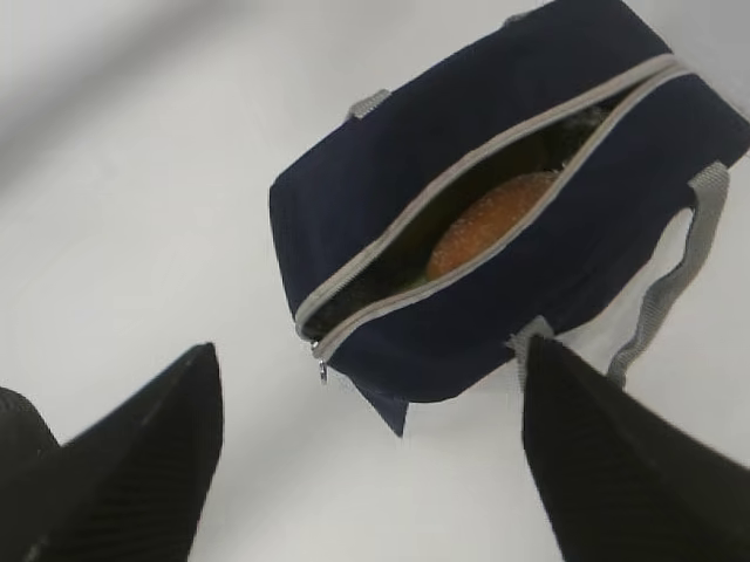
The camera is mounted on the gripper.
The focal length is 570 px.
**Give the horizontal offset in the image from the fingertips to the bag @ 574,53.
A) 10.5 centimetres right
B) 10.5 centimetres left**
A

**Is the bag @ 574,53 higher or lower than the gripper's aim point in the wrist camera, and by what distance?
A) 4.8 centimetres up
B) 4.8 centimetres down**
A

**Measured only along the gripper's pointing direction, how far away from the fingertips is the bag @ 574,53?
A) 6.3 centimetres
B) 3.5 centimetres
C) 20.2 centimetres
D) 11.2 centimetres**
C

